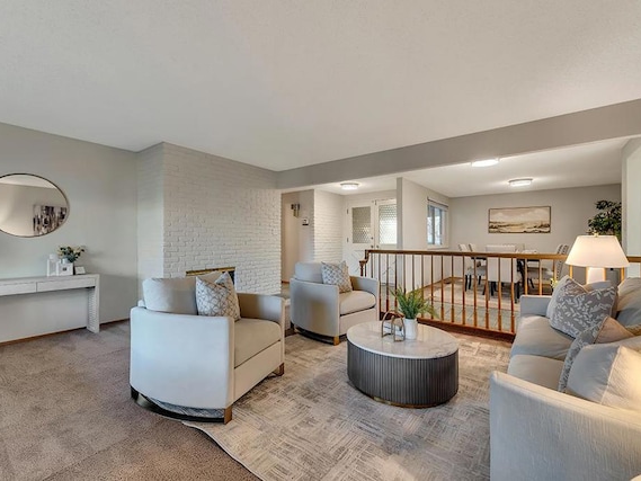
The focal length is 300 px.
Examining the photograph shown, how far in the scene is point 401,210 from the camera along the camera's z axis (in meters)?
5.48

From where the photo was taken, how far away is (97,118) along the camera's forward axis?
10.1 feet

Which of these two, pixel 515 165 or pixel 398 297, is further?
pixel 515 165

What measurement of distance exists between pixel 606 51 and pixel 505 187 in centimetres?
523

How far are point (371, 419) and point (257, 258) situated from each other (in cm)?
358

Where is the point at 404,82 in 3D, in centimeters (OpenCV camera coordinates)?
(66, -125, 242)

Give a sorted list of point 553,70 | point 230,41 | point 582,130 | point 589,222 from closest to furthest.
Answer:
point 230,41 → point 553,70 → point 582,130 → point 589,222

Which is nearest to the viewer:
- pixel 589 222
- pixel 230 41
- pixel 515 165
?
pixel 230 41

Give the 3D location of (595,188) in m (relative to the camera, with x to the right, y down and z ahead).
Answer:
(5.86, -1.11, 6.64)

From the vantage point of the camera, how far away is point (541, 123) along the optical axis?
126 inches

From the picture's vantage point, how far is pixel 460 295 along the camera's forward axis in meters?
5.85

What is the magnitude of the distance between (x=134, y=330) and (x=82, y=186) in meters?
2.71

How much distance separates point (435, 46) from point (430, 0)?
1.35 feet

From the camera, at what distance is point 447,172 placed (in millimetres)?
5213

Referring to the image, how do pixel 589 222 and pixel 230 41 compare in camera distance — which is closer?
pixel 230 41

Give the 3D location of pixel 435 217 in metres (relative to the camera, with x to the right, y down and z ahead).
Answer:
(2.80, -0.55, 7.50)

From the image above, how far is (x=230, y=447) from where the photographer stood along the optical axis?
1.64 meters

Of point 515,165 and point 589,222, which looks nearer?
point 515,165

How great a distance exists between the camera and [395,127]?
11.2 ft

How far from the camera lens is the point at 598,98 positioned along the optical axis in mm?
2737

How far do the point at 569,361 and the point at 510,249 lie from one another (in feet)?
21.5

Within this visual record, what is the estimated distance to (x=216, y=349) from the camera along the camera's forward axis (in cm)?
185

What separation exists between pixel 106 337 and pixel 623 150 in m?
6.76
